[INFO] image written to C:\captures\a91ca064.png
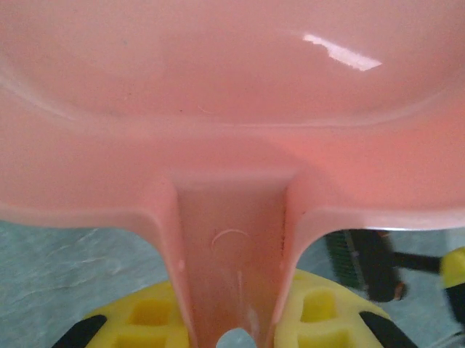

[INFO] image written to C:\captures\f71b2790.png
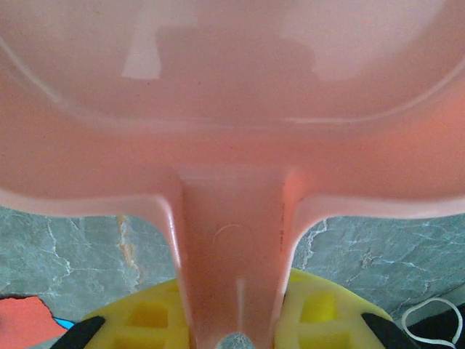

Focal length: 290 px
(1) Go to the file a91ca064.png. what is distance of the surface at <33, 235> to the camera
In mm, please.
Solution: 297 mm.
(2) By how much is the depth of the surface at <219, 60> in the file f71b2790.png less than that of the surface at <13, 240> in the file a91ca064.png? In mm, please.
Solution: 218 mm.
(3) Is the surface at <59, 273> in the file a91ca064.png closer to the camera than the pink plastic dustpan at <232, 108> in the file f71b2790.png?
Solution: No.
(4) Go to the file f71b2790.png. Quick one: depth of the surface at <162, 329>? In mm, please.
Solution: 61 mm.
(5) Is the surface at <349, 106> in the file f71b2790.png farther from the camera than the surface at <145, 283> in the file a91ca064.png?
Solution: No.
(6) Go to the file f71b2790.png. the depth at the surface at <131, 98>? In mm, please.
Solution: 75 mm.
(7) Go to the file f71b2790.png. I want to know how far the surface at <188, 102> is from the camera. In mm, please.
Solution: 75 mm.
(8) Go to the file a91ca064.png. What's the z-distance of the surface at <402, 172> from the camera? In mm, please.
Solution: 56 mm.
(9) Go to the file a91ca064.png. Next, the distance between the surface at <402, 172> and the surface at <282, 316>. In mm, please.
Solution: 39 mm.
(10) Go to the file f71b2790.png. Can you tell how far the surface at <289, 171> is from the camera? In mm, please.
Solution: 61 mm.
